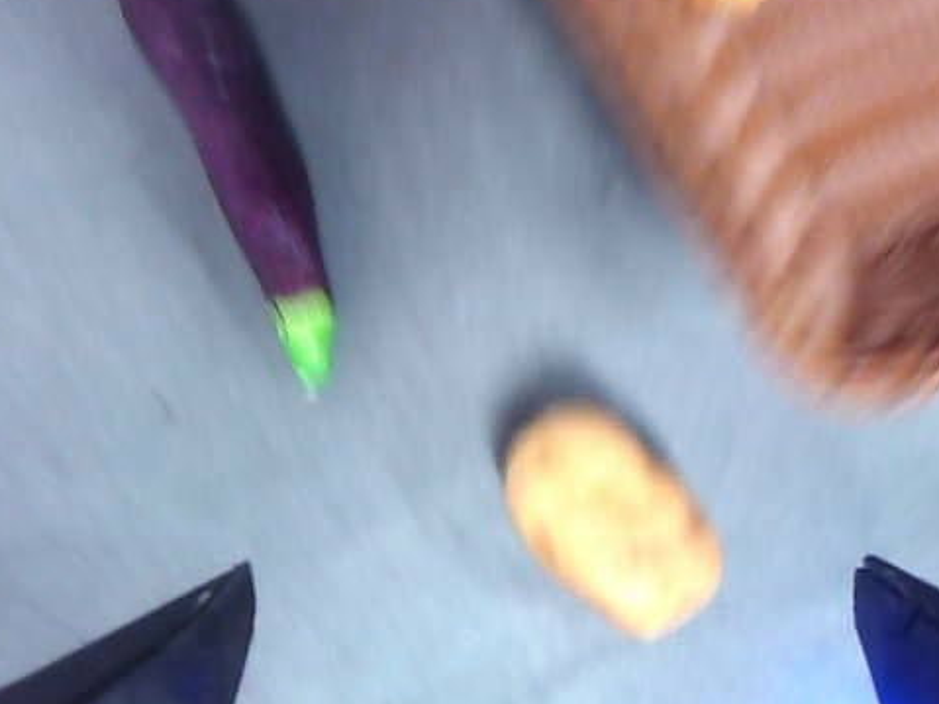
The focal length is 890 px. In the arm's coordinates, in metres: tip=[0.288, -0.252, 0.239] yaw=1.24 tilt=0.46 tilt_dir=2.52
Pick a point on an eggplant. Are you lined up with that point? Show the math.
Eggplant: at (183, 16)
Where the gripper would land: (481, 526)
Offset right in the image ≈ -0.104 m
Offset up in the image ≈ 0.178 m
Image right, in the arm's axes = (cos(yaw), sin(yaw)) = (cos(1.24), sin(1.24)) = (0.325, 0.946)
Image up, in the arm's axes = (-sin(yaw), cos(yaw)) = (-0.946, 0.325)
Move = offset right · image right + offset up · image up = -0.104 · (0.325, 0.946) + 0.178 · (-0.946, 0.325) = (-0.202, -0.041) m
Target = tip + move = (0.288, -0.252) + (-0.202, -0.041) = (0.086, -0.293) m
Distance to move = √((-0.202)² + (-0.041)²) = 0.206 m
Lined up (within 0.02 m)? 0.206 ≥ 0.02, so no
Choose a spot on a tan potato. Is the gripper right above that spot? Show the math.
Tan potato: at (602, 512)
Where the gripper would land: (481, 526)
Offset right in the image ≈ 0.039 m
Offset up in the image ≈ 0.006 m
Image right, in the arm's axes = (cos(yaw), sin(yaw)) = (cos(1.24), sin(1.24)) = (0.325, 0.946)
Image up, in the arm's axes = (-sin(yaw), cos(yaw)) = (-0.946, 0.325)
Move = offset right · image right + offset up · image up = 0.039 · (0.325, 0.946) + 0.006 · (-0.946, 0.325) = (0.007, 0.039) m
Target = tip + move = (0.288, -0.252) + (0.007, 0.039) = (0.295, -0.213) m
Distance to move = √(0.007² + 0.039²) = 0.040 m
Lined up (within 0.02 m)? 0.040 ≥ 0.02, so no
